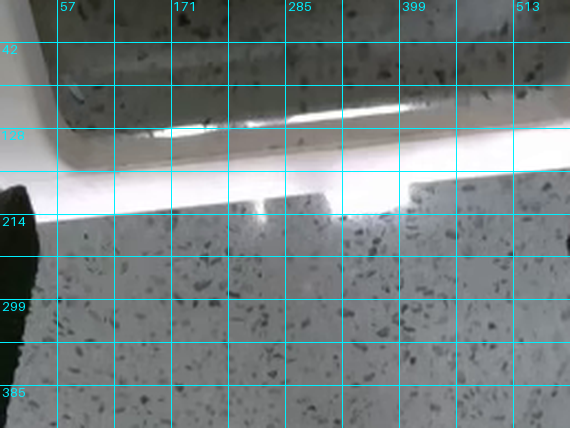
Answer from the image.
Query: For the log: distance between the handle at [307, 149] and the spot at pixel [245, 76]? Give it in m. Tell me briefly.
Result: The distance is about 0.034 m.
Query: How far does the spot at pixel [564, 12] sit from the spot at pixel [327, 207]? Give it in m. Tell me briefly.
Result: They're about 0.076 m apart.
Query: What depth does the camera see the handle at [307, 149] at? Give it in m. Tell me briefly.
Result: I'd estimate 0.155 m.
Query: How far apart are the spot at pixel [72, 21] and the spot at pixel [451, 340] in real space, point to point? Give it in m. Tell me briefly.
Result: Somewhere around 0.142 m.
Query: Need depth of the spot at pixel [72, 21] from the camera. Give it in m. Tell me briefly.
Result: About 0.169 m from the camera.
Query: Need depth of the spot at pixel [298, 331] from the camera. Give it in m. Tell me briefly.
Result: It's roughly 0.215 m from the lens.
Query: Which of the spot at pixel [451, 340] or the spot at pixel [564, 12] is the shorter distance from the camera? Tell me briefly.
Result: The spot at pixel [564, 12] is closer.
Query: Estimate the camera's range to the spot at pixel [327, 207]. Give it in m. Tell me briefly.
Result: It's 0.197 m away.
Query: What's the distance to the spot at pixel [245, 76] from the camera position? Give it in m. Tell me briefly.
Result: It's about 0.179 m away.
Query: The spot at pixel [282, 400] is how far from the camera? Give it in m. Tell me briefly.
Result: Depth: 0.227 m.
